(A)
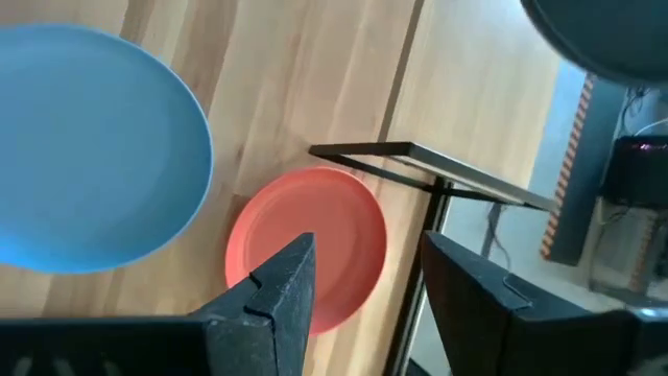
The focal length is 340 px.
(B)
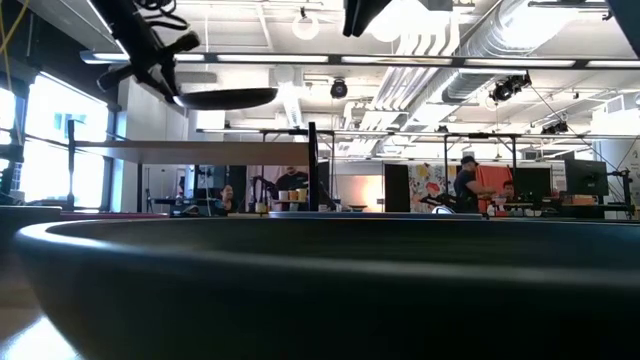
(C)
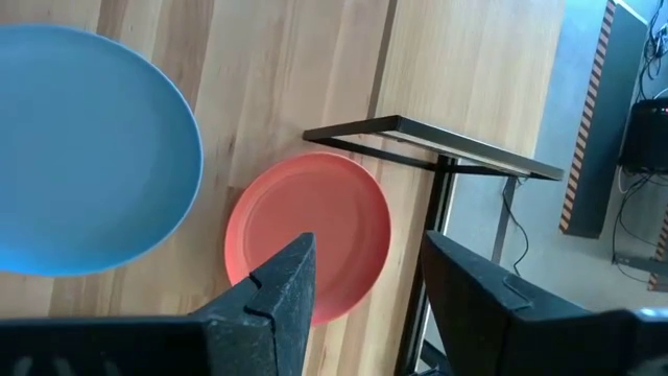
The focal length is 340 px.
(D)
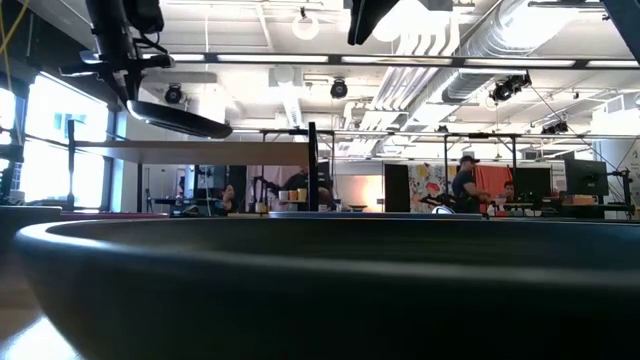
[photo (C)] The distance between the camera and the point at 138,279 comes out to 32.8 cm.
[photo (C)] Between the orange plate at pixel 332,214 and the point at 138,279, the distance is 21.2 cm.
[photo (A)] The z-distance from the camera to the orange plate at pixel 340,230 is 42.3 cm.
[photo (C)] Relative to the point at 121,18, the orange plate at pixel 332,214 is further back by 11.1 cm.
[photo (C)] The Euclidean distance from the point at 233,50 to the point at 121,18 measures 9.7 cm.
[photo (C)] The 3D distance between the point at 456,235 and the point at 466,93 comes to 152.6 cm.
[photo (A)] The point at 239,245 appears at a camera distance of 35.5 cm.
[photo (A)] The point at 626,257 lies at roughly 251.6 cm from the camera.
